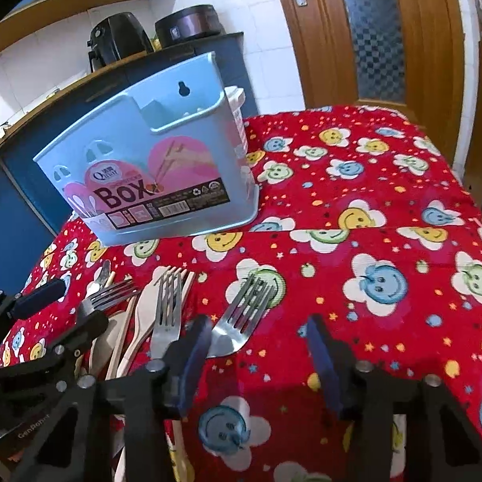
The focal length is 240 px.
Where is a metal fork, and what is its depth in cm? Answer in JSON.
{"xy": [235, 327], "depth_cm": 14.1}
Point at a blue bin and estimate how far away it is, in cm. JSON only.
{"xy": [155, 164], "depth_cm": 15.7}
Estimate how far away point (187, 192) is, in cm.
18.1
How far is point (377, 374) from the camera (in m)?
0.07
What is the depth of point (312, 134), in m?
0.28
